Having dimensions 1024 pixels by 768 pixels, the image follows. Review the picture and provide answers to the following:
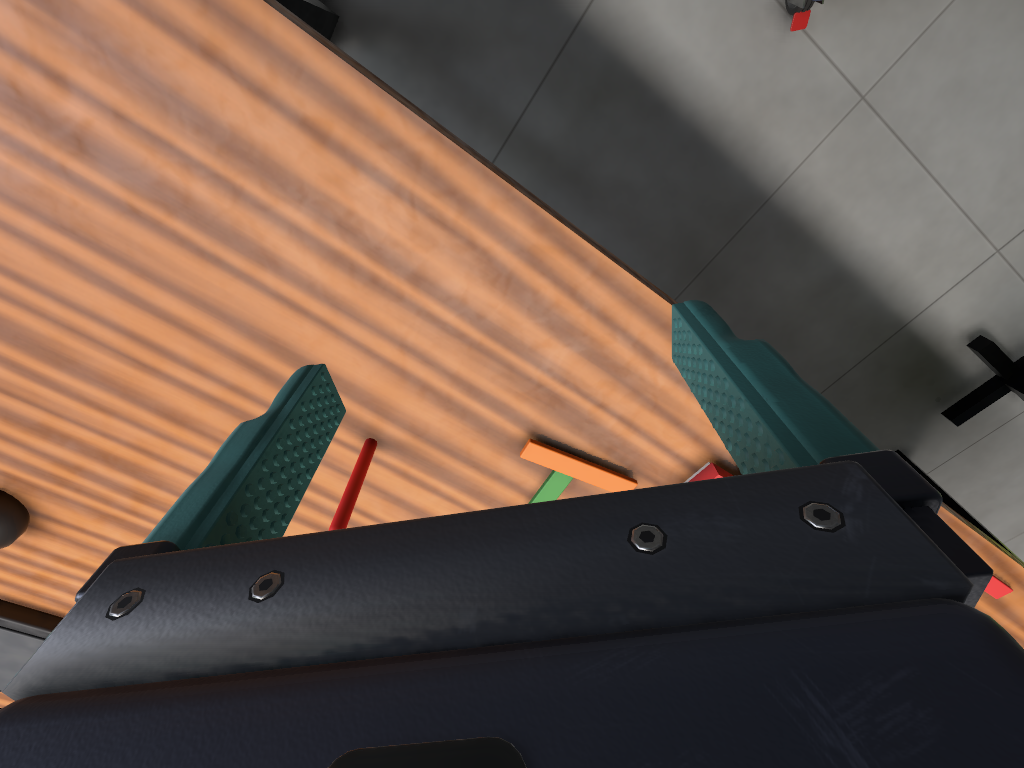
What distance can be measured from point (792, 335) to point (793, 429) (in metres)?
1.479

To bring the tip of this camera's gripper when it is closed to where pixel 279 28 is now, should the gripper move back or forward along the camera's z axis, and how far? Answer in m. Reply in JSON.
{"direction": "forward", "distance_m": 0.216}

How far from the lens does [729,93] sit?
3.387ft

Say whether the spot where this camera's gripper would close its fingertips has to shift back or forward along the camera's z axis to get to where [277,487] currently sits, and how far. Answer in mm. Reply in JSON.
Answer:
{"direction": "back", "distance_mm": 35}

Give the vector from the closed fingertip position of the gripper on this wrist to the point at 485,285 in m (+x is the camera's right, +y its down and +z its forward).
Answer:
(-0.023, -0.094, 0.329)

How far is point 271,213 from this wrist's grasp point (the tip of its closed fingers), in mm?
397

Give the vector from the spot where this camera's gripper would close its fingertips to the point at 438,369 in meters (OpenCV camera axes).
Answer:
(-0.080, -0.009, 0.382)

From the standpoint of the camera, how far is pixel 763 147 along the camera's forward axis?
109.0 centimetres

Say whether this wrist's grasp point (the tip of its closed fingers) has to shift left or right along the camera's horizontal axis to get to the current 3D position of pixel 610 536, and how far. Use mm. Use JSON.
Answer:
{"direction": "right", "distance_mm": 17}

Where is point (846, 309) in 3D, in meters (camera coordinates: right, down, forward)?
(0.936, -0.209, 1.307)

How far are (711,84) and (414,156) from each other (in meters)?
0.920

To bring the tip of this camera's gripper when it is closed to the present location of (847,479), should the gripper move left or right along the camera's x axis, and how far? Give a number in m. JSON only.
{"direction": "right", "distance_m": 0.047}

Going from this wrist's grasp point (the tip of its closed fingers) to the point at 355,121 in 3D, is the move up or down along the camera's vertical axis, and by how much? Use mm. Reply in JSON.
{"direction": "up", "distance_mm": 219}

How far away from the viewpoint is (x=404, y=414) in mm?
567

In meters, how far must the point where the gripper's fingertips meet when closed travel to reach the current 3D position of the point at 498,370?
0.383

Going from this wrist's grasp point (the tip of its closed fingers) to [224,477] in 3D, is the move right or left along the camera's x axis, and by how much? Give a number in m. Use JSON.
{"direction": "left", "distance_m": 0.061}

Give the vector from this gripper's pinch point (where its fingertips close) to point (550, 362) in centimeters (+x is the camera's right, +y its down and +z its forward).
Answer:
(4.8, -1.7, 37.8)

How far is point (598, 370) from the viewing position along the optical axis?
53.6 centimetres

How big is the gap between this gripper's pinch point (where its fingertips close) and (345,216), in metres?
0.363

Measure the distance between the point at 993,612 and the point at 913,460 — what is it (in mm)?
993
